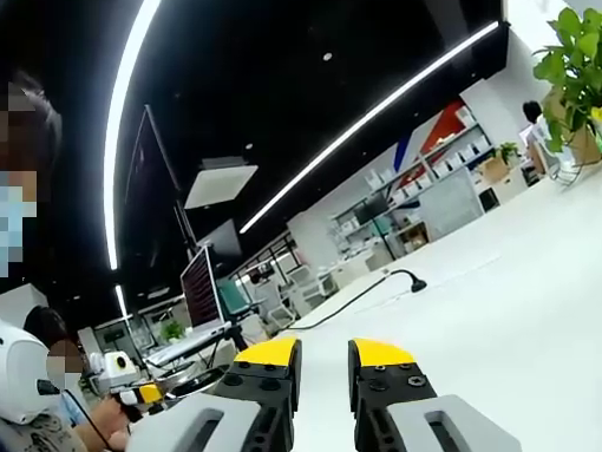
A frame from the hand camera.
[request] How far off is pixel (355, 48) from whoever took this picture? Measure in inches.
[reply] Somewhere near 95.2 in.
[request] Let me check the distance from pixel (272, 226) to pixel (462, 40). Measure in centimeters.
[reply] Approximately 531.2 cm.
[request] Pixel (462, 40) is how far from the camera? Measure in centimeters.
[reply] Pixel (462, 40) sits about 218.9 cm away.
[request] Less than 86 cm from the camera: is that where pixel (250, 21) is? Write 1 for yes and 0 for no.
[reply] 0
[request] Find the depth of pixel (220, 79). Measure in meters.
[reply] I'd say 2.126 m.
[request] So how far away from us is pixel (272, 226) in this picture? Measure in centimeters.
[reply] Close to 581.8 cm.
